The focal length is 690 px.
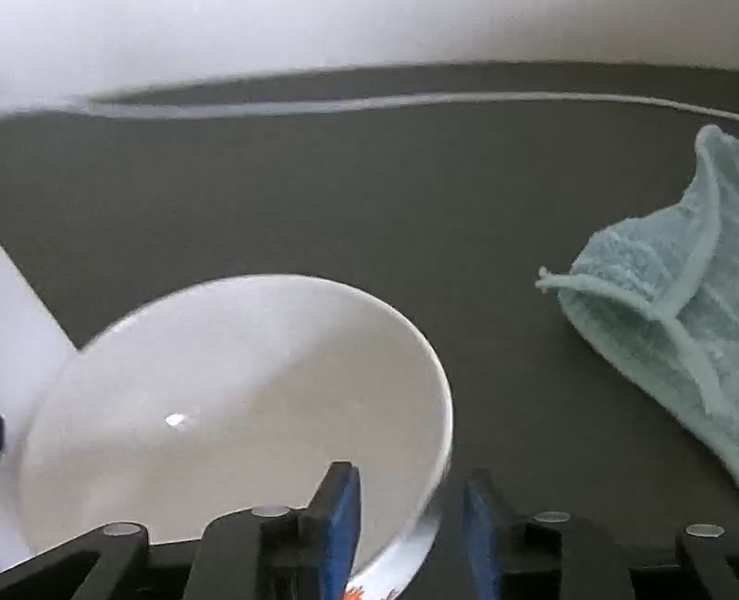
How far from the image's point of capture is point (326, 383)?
170 millimetres

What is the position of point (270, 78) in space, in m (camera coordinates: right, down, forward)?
(-0.076, -0.168, 0.499)

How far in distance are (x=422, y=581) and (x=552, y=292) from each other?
13.7cm

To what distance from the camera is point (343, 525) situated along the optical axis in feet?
0.338

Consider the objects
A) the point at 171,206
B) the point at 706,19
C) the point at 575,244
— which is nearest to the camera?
the point at 575,244

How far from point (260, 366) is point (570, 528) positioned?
10.5cm

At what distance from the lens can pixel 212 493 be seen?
6.42 inches

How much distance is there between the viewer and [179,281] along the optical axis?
1.042 ft

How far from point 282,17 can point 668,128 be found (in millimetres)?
285

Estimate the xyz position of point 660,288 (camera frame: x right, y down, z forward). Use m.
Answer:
(0.108, -0.005, 0.239)

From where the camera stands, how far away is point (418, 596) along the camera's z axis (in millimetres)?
186

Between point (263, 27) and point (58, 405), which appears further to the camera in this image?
point (263, 27)

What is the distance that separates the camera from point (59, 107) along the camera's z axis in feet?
1.769

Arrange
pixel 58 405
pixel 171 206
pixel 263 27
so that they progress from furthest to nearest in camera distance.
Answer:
pixel 263 27
pixel 171 206
pixel 58 405

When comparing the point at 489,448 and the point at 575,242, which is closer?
the point at 489,448

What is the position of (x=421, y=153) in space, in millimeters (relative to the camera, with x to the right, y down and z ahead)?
(28, -82, 379)

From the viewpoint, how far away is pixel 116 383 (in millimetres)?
170

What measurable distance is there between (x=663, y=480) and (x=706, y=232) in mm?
115

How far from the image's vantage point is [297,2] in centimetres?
47.1

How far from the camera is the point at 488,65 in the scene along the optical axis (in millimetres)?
470

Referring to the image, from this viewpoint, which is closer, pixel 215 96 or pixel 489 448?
pixel 489 448

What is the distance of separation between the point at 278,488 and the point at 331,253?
0.552 feet

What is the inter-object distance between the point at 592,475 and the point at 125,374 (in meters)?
0.146
